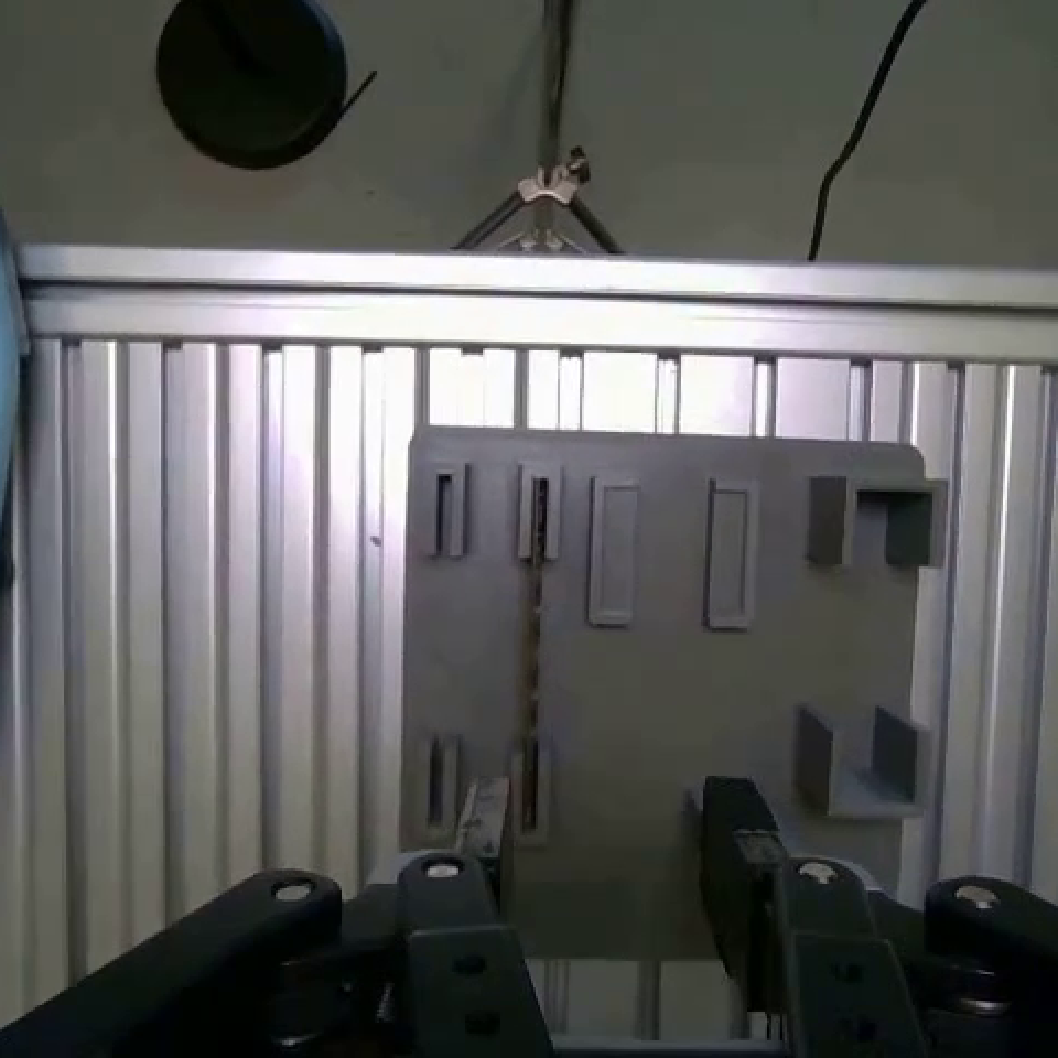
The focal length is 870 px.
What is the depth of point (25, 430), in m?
0.343
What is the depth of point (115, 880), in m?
0.354
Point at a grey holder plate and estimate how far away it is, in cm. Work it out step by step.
Pixel: (728, 611)
Opposite edges: (661, 955), (679, 437)
Apparent span = sqrt((679 - 661)^2 + (955 - 437)^2) = 518 px
True span: about 21.3 cm
Depth = focal length * true span / apparent span = 870 * 21.3 / 518 = 35.8 cm
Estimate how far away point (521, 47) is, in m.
1.118
